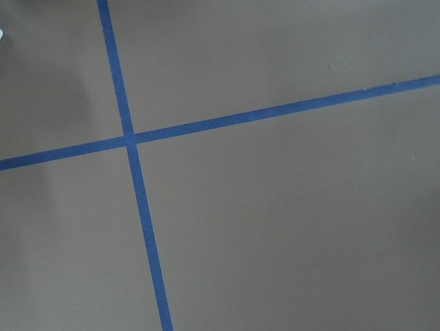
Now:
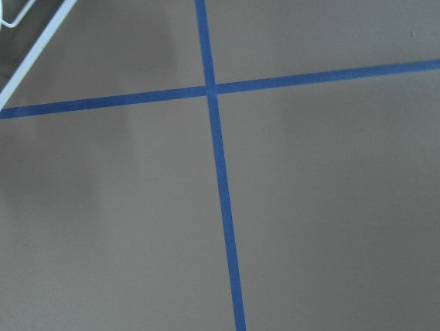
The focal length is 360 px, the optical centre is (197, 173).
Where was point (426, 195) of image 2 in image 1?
[357, 229]
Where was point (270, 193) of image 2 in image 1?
[198, 240]
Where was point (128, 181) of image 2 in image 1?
[52, 240]
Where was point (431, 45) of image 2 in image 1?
[350, 76]
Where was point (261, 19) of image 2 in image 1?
[176, 65]
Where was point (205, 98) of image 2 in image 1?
[124, 148]
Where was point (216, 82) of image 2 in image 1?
[135, 132]
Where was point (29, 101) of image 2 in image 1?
out of view
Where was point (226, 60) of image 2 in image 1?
[143, 108]
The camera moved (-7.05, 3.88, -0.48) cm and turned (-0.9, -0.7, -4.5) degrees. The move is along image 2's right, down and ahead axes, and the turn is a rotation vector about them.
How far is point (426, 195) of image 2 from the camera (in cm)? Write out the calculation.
Same point in image 1: (357, 229)
Lens distortion: small
With the camera's turn undone = (357, 229) rotated by (0.9, 0.7, 4.5) degrees = (357, 236)
Parallax in x = 357 - 426 = -69 px
Pixels from centre = 357 - 197 = 160 px
Depth = (focal length * move right - pixels from centre * move ahead) / parallax = (360 * (-7.05) - 160 * (-0.48)) / (-69) = (-2538 - (-76.8)) / (-69) = -2461.2 / (-69) = 35.7 cm
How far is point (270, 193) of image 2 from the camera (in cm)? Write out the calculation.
Same point in image 1: (198, 240)
Lens distortion: small
With the camera's turn undone = (198, 240) rotated by (0.9, 0.7, 4.5) degrees = (197, 234)
Parallax in x = 197 - 270 = -73 px
Pixels from centre = 197 - 197 = 0 px
Depth = (focal length * move right - pixels from centre * move ahead) / parallax = (360 * (-7.05) - 0 * (-0.48)) / (-73) = (-2538 - 0) / (-73) = -2538 / (-73) = 34.8 cm
